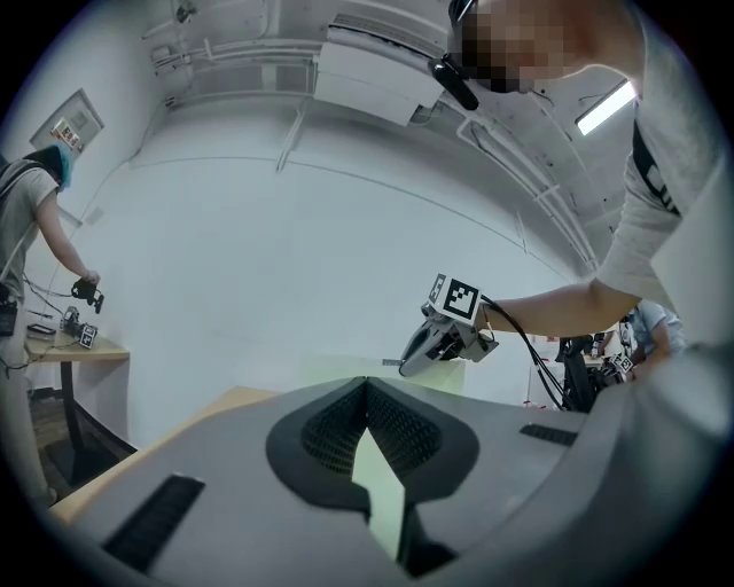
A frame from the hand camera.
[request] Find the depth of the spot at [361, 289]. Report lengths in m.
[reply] Roughly 0.969 m from the viewpoint.
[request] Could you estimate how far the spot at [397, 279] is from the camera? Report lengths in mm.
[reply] Approximately 1050 mm.
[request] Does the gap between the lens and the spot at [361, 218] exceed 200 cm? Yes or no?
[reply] no
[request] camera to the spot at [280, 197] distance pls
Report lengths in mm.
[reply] Depth: 943 mm.
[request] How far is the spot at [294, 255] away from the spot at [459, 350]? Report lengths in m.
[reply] Estimated: 0.892 m.
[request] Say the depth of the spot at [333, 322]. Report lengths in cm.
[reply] Somewhere near 88.4 cm.
